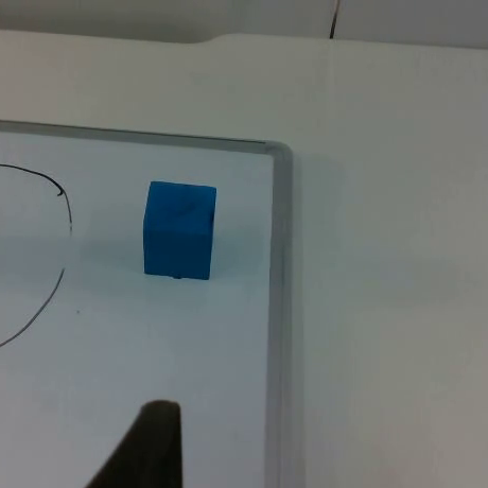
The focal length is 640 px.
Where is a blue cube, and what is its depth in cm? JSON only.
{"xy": [180, 209], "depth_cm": 45.3}
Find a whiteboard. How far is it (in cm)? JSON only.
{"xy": [13, 429], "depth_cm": 39.8}
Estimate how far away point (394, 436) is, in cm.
40.5
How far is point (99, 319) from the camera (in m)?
0.453
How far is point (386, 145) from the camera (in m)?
0.595
